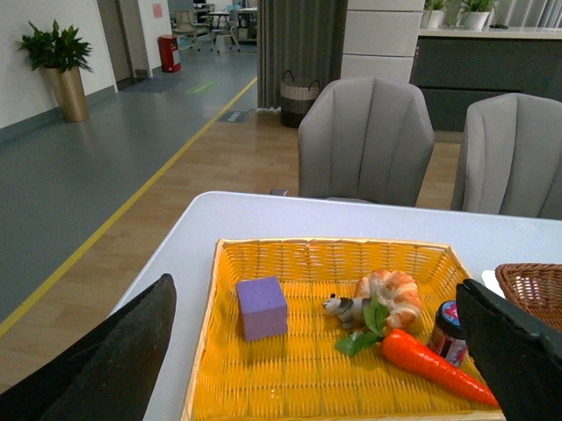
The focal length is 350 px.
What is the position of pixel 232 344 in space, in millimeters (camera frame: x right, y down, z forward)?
(-65, 175, 472)

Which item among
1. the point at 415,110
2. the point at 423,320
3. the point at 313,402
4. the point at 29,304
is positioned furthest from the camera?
the point at 29,304

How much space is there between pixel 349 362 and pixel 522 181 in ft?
2.770

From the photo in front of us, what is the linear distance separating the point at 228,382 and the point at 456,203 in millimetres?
871

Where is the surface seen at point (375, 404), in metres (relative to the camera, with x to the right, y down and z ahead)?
(0.110, 0.221, 0.404)

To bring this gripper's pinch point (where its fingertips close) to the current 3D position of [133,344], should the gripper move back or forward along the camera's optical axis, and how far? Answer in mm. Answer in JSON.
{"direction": "back", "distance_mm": 25}

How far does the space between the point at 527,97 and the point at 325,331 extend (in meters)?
0.908

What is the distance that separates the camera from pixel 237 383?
0.423 m

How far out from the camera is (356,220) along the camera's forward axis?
0.787m

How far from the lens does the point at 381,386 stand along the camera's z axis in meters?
0.425

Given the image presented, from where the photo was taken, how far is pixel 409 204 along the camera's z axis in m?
1.054

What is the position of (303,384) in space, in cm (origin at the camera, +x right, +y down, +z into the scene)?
(2.8, 20.6, 42.3)

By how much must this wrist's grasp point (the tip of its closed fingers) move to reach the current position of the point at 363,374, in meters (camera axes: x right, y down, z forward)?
(0.094, 0.179, 0.335)

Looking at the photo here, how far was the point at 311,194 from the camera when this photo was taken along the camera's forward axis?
1118mm

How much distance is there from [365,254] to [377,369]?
0.188 meters

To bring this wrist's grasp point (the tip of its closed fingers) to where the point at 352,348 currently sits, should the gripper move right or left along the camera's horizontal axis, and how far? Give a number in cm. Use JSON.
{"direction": "right", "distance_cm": 8.7}

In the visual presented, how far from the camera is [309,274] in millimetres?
581

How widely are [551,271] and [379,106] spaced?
63.8 centimetres

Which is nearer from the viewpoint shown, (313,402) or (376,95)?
(313,402)

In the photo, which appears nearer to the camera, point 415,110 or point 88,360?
point 88,360

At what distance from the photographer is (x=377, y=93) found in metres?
1.009

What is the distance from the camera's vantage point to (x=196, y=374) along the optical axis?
365 millimetres

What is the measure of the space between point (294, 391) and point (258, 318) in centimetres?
9.8

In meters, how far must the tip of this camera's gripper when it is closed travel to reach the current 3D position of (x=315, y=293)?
0.475

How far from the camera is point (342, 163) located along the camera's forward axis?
1.085 metres

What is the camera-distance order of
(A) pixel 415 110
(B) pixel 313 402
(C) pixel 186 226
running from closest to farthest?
(B) pixel 313 402
(C) pixel 186 226
(A) pixel 415 110

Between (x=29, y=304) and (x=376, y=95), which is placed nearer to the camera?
(x=376, y=95)
